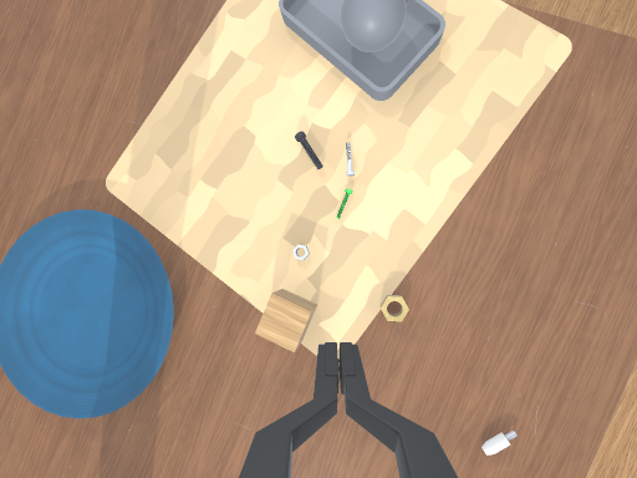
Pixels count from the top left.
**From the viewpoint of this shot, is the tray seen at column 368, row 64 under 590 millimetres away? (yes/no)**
Yes

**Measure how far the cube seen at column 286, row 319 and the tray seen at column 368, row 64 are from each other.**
Measured in 3D, the distance from the cube seen at column 286, row 319 to the tray seen at column 368, row 64 is 295 millimetres.

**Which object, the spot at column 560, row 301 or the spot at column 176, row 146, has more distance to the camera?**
Between the spot at column 560, row 301 and the spot at column 176, row 146, the more distant from the lens is the spot at column 176, row 146.

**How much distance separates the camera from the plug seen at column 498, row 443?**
The distance from the camera to the plug seen at column 498, row 443 is 321 millimetres.

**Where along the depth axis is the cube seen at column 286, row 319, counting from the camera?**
The cube seen at column 286, row 319 appears at a camera distance of 322 millimetres.

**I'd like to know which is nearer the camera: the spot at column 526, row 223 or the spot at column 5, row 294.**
The nearer to the camera, of the spot at column 526, row 223 and the spot at column 5, row 294, is the spot at column 526, row 223.

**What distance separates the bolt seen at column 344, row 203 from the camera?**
The camera sees the bolt seen at column 344, row 203 at a depth of 358 millimetres.

